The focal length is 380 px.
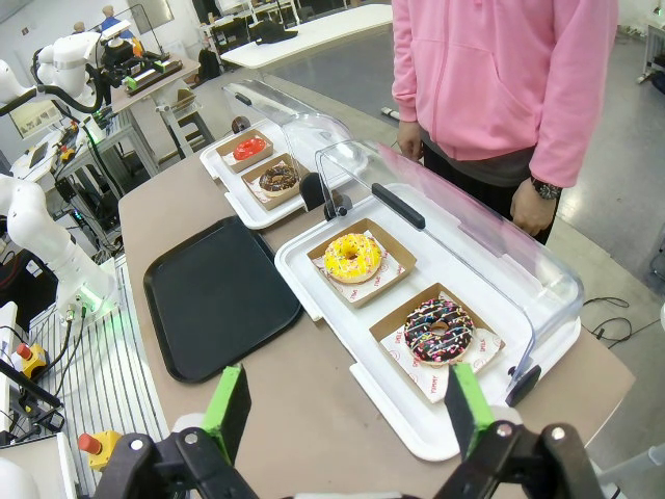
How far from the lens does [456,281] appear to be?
1.841ft

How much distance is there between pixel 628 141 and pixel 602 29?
88.04 inches

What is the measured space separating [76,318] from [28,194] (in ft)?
1.224

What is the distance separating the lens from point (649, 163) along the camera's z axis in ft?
5.502

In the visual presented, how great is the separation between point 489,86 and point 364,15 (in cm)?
174.7

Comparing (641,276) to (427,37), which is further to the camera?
(641,276)

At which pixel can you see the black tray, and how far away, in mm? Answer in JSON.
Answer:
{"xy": [220, 293], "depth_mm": 670}

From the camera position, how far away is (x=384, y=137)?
2.402 m

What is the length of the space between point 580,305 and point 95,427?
947 mm

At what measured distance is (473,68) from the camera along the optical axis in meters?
0.520

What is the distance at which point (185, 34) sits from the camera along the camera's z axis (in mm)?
4334

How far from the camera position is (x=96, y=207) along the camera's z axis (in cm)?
232.2

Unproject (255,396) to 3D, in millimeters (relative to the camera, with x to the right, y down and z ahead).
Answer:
(-114, 204, 517)

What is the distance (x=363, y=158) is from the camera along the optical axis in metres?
0.563

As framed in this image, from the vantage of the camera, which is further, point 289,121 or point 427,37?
point 289,121

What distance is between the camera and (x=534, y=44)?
1.396ft

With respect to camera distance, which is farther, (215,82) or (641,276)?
(215,82)

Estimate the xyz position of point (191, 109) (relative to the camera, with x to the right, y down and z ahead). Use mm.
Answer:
(-916, -959, 2184)
